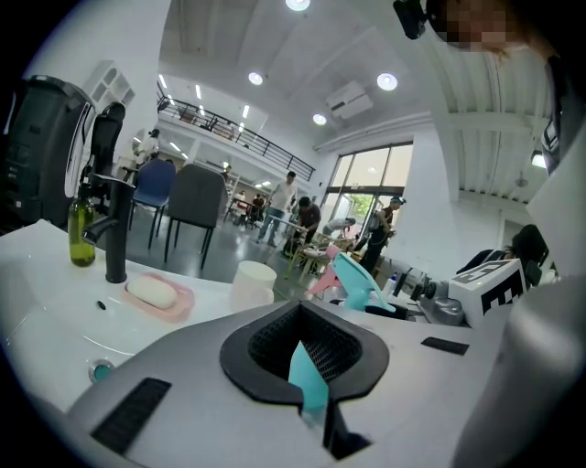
### Is it the case that the point at (204, 273) lies farther from the camera than the point at (378, 124)?
no

### Is the point at (321, 169) nearer to the point the photo was taken from than the point at (349, 211)?
no

### What's the range from the camera to the point at (356, 204) in m? Just the number.
4.31

### distance camera the point at (286, 121)
Answer in m. Just the number.
5.14

### Looking at this photo, what's the depth of the point at (180, 141) in m? Just the number.
3.68

